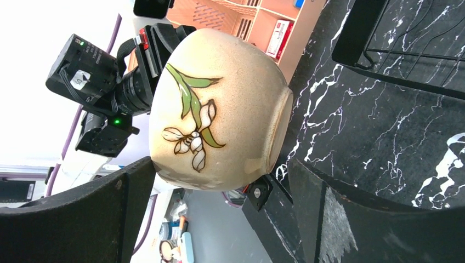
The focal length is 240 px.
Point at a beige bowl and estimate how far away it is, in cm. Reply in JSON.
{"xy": [221, 107], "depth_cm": 12.4}
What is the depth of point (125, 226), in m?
0.107
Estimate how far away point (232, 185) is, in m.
0.147
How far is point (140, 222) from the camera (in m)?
0.125
